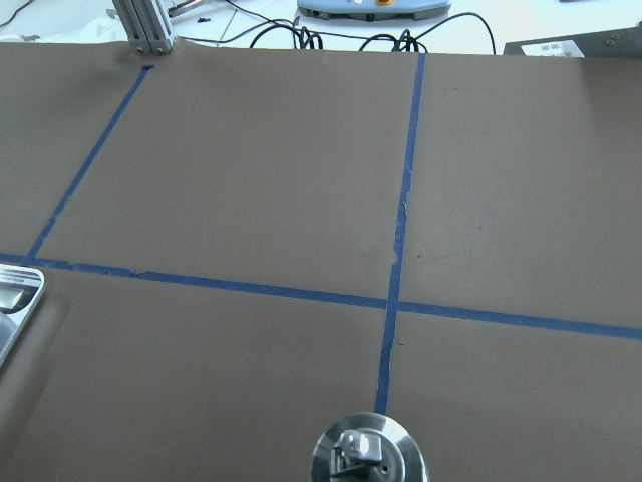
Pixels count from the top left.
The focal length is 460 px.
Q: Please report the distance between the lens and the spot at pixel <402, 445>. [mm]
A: approximately 218 mm
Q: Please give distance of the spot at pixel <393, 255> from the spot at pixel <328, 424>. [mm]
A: approximately 175 mm
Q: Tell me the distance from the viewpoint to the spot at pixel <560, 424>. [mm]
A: approximately 364 mm
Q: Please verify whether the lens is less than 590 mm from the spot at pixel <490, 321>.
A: yes
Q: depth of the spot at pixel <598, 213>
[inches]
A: approximately 18.7 in
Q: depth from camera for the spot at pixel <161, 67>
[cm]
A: approximately 68.9 cm
